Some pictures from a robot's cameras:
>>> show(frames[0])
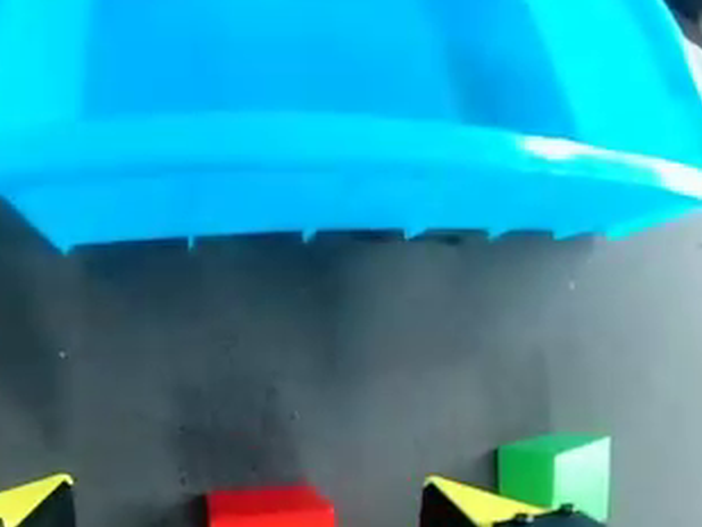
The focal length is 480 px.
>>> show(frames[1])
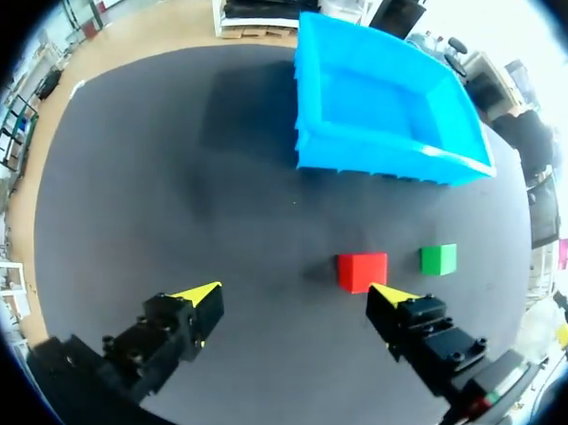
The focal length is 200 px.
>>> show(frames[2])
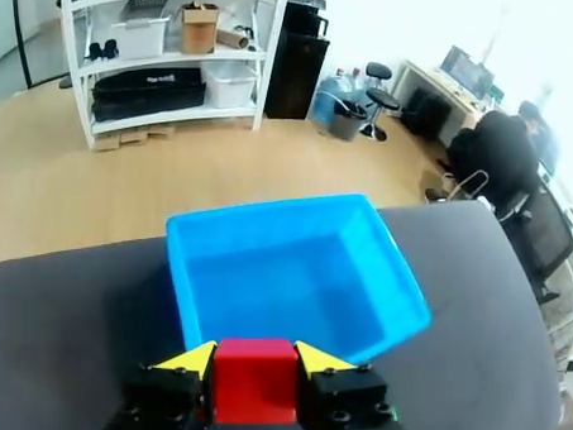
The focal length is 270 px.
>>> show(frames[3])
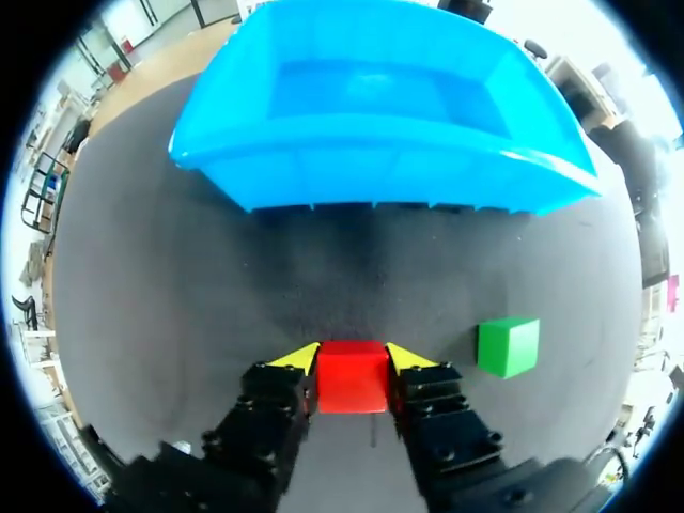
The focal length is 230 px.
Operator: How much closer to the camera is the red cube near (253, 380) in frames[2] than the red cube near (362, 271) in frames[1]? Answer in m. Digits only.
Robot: 0.051
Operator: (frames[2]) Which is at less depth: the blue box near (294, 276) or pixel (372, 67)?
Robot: blue box near (294, 276)
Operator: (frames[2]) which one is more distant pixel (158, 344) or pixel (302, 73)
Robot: pixel (302, 73)
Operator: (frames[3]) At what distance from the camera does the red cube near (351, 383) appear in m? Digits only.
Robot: 0.088
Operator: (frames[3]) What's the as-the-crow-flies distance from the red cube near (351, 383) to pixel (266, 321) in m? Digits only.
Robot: 0.056
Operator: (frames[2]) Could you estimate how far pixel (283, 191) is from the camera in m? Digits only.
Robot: 1.433
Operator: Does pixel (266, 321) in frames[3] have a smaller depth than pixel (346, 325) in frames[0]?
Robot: yep
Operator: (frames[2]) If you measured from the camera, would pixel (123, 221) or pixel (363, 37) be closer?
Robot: pixel (123, 221)
